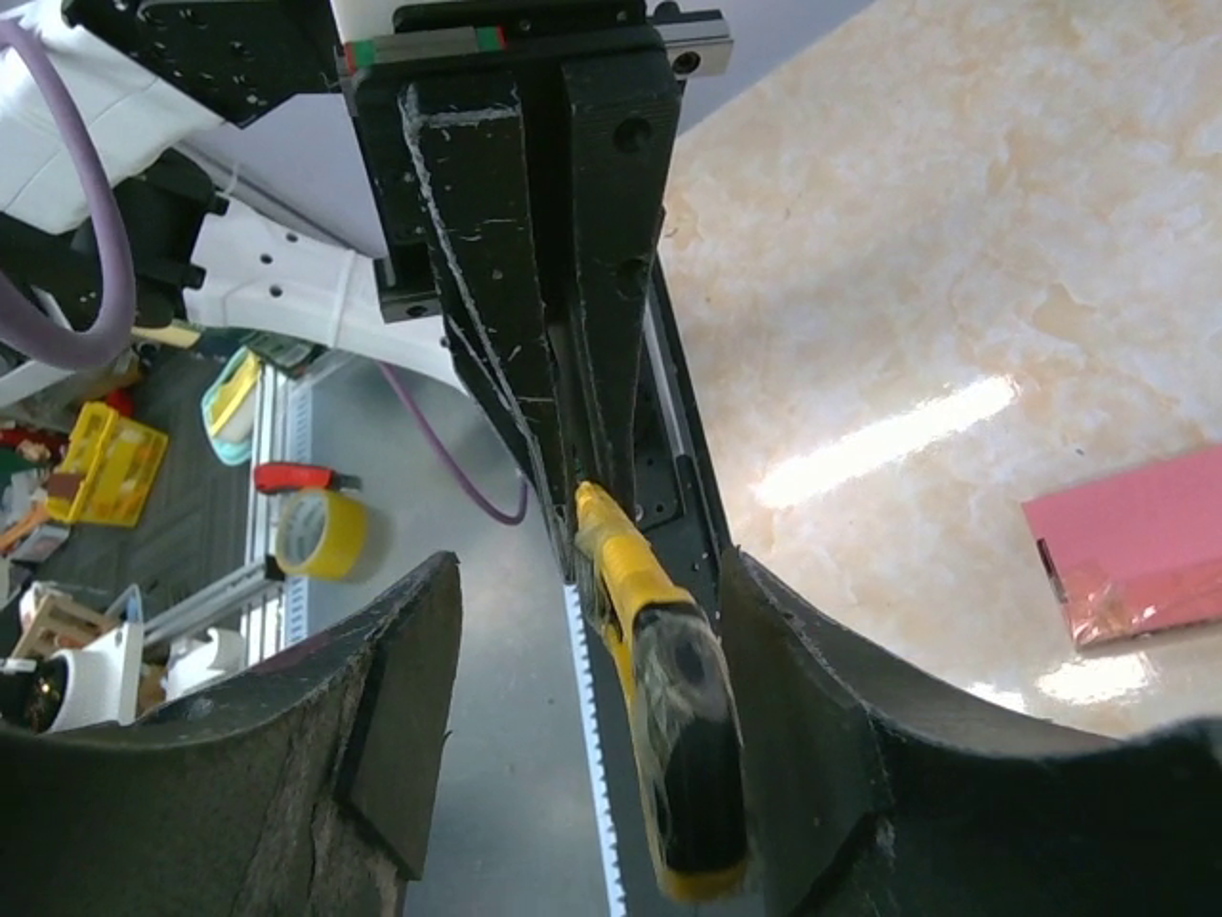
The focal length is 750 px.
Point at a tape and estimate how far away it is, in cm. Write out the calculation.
Location: (319, 539)
Edge pixels: (316, 575), (327, 490)
Size in pixels = sqrt((327 - 316)**2 + (575 - 490)**2) = 86 px
True size ~ 8.6 cm
Distance = focal length * true size / size in pixels = 750 * 8.6 / 86 = 75.0 cm
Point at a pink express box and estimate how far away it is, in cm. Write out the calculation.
Location: (1131, 543)
Edge pixels: (1121, 475), (1166, 627)
Size in pixels = sqrt((1166 - 1121)**2 + (627 - 475)**2) = 159 px
True size ~ 7.7 cm
Distance = focal length * true size / size in pixels = 750 * 7.7 / 159 = 36.3 cm
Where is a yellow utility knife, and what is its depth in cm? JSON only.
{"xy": [655, 631], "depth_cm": 9.1}
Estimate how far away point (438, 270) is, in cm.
18.1
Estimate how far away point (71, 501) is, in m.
2.775
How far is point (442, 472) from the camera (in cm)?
73.7
